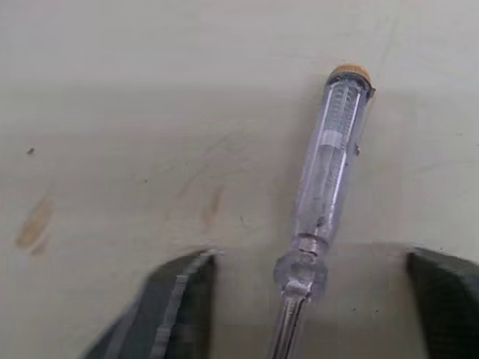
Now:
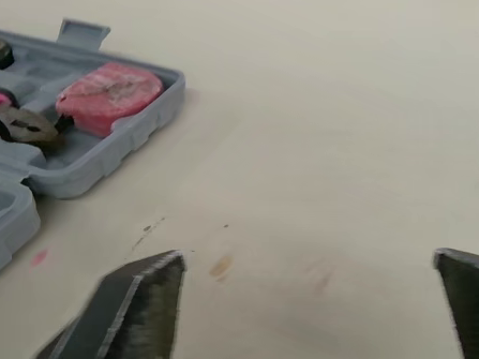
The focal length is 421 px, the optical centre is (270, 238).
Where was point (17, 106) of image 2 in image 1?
out of view
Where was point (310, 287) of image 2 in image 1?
[189, 218]
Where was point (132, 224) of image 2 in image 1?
out of view
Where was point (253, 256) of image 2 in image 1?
[84, 191]
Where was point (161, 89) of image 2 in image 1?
out of view
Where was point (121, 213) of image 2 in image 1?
out of view
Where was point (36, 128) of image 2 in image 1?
out of view
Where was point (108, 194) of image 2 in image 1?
out of view
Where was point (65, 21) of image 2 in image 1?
out of view
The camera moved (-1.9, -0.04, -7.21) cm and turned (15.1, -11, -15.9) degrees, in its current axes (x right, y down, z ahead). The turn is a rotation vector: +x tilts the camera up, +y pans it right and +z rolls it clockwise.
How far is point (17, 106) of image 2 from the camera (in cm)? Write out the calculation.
Same point in image 1: out of view, so can't triangulate
Depth ≈ 25.5 cm
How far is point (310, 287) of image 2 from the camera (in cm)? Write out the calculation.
Same point in image 1: (189, 218)
Lens distortion: small
With the camera's turn undone = (189, 218) rotated by (-15.1, 11, 15.9) degrees = (263, 318)
Shift in x = 263 − 310 = -47 px
Pixels from centre = 263 − 270 = -7 px
Depth = (focal length × move right − pixels from centre × move ahead) / shift = (421 × (-1.9) − (-7) × (-7.21)) / (-47) = (-799.9 − 50.47) / (-47) = -850.37 / (-47) = 18.1 cm
